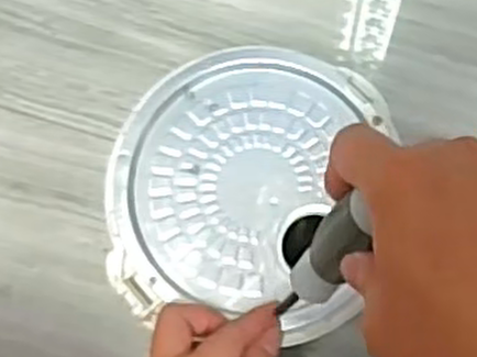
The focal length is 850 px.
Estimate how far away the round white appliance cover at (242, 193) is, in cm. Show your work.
Endpoints: (284, 49), (285, 347)
True size ≈ 20.1 cm
Size in the image = √((285 - 284)² + (347 - 49)²) = 298 px
Distance = focal length × true size / size in the image = 850 × 20.1 / 298 = 57.3 cm
